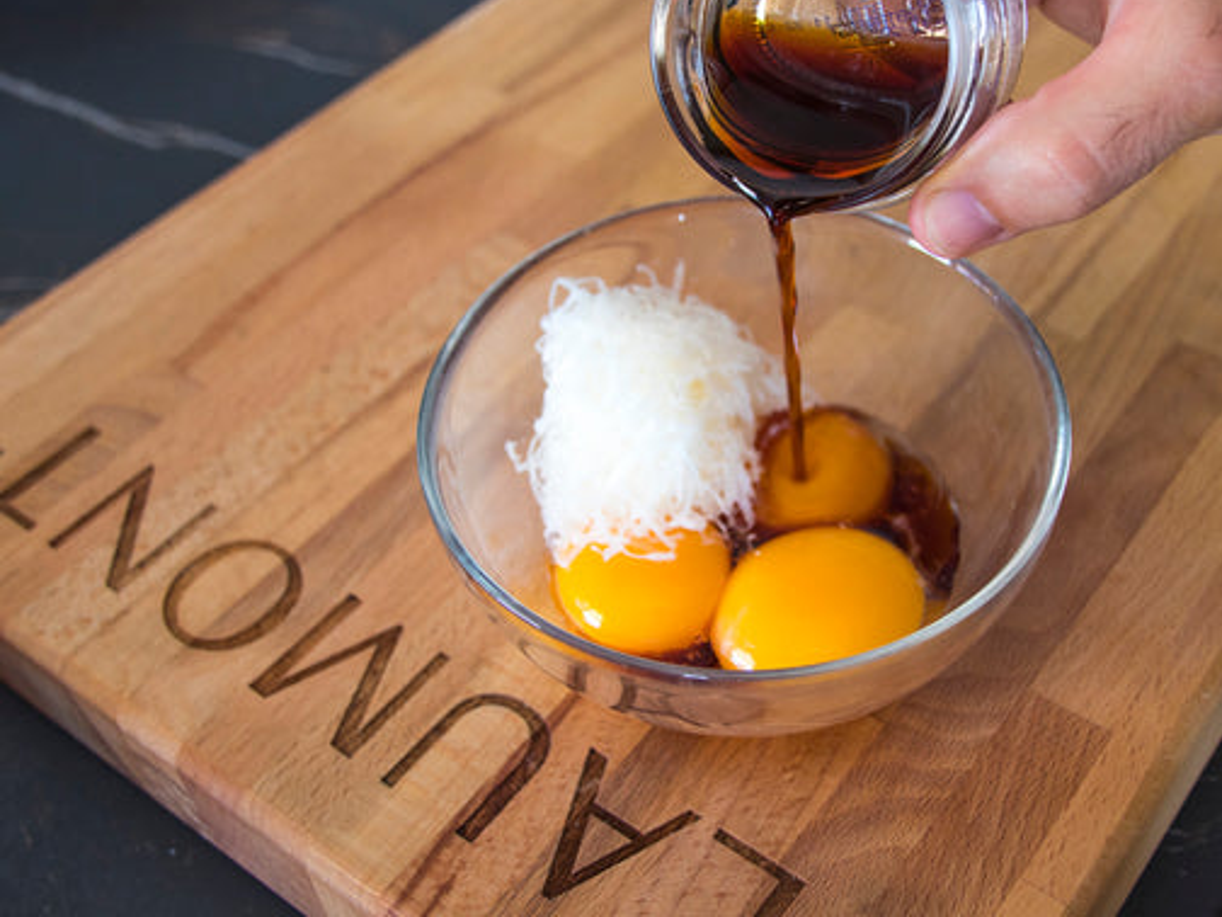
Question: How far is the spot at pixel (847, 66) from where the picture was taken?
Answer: about 39.8 cm

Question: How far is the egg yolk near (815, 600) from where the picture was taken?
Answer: about 39.5 cm

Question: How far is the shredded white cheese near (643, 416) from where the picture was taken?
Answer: about 41.6 cm

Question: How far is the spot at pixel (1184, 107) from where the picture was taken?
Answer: about 38.0 cm

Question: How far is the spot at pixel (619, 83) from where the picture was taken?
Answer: about 54.7 cm

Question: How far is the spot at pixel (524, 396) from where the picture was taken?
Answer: about 43.6 cm

